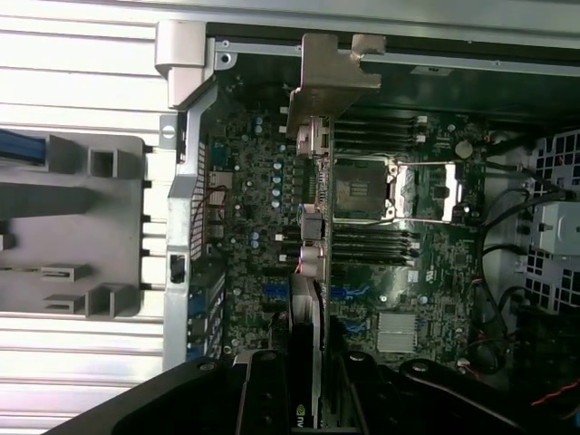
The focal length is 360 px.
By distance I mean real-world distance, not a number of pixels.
### How far would I have to move to get from the point at (385, 297) to the point at (260, 418) in a straight line?
Around 35.1 centimetres, point to point.

### Which one is farther, camera-wise: the point at (210, 414) or the point at (488, 284)?
That's the point at (488, 284).

### How far is the point at (22, 252) from the point at (565, 102)?
I'd say 58.6 centimetres.

